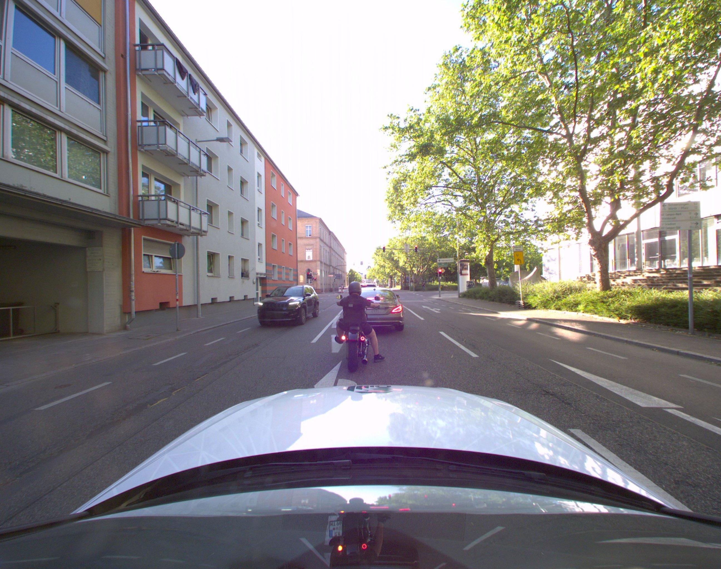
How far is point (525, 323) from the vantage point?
1024cm

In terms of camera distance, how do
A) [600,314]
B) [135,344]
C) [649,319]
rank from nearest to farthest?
[135,344], [649,319], [600,314]

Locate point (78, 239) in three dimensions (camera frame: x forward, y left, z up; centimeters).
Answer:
(865, 920, 138)

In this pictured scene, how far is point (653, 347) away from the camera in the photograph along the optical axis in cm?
638

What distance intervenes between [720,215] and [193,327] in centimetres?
3032

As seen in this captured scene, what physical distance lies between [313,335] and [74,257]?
8.55m

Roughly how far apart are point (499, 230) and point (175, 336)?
22.3 metres

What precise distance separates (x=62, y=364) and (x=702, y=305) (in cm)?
1608

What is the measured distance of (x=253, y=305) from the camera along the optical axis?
20.2m

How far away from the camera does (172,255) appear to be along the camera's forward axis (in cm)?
1212

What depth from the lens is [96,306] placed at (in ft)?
29.2

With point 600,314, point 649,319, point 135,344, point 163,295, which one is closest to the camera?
point 135,344

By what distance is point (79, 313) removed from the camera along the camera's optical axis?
906cm

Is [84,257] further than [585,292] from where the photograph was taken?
No

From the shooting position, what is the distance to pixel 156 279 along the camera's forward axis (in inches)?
424

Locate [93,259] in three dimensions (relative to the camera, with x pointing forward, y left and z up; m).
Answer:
(8.90, 9.00, 0.75)

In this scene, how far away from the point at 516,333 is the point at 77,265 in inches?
570

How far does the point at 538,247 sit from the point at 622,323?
544 inches

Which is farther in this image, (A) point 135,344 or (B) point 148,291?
(B) point 148,291

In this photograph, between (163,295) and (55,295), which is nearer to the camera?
(55,295)

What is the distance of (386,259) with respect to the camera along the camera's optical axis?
70.8 meters

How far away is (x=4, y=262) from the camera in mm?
9135

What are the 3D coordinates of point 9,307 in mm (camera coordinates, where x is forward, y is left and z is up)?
(8554, 11278, -757)
